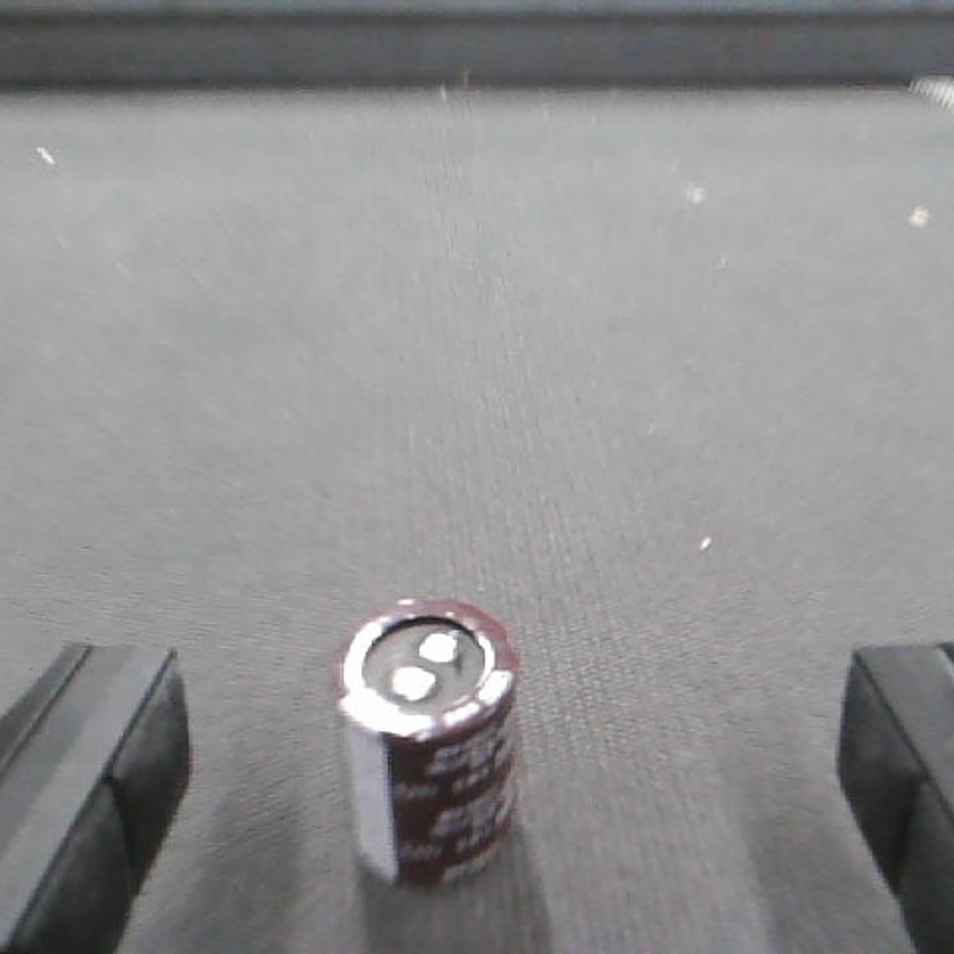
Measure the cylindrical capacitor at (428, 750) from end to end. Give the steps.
Actual span ≈ 4.9 cm
Edges: (428, 601), (428, 887)
Span in pixels = 887 - 601 = 286 px
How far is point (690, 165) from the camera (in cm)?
48.9
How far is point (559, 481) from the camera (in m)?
0.27
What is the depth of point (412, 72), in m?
0.57
